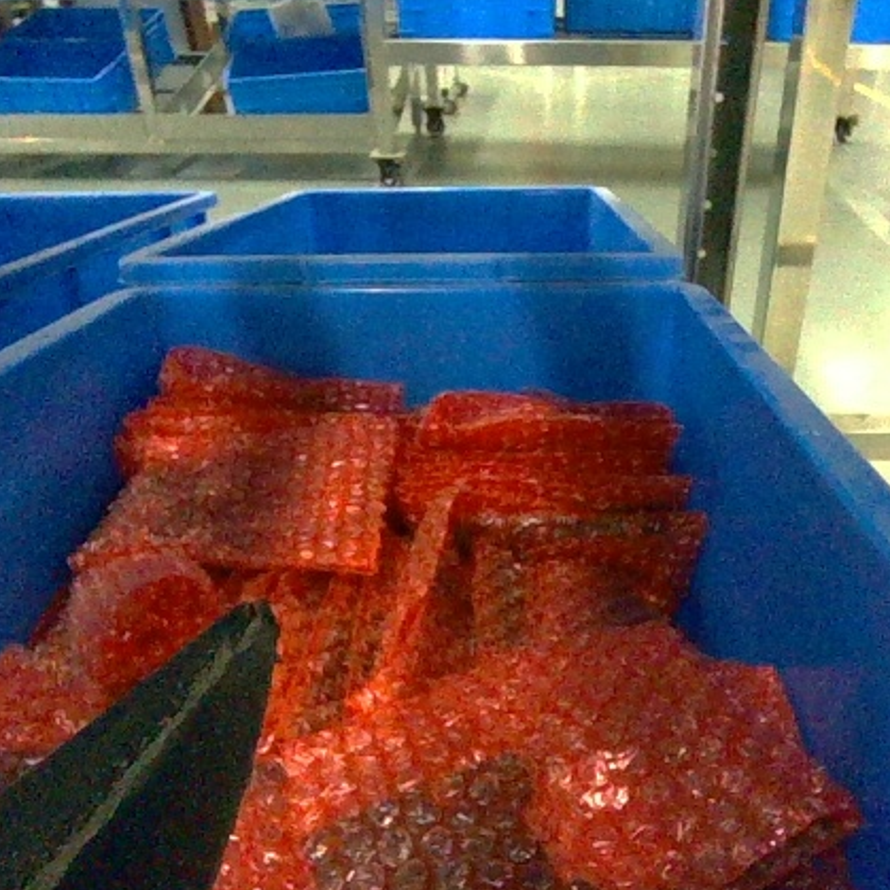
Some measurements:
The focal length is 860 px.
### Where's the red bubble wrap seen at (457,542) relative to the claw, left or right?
left

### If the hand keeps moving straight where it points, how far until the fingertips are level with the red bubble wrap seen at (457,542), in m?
0.232 metres

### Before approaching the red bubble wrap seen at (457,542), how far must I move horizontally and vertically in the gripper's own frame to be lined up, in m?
left 0.048 metres, down 0.165 metres

